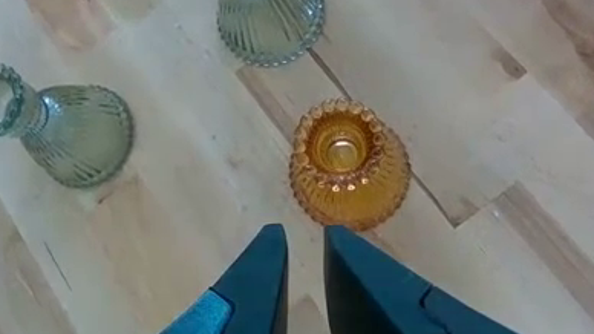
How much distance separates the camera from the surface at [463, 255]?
279 millimetres
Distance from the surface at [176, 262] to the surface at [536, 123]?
223 millimetres
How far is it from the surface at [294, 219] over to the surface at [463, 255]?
96 millimetres
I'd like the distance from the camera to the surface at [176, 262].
300 millimetres
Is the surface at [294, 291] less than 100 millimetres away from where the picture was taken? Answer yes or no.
no
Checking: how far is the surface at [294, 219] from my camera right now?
295 millimetres
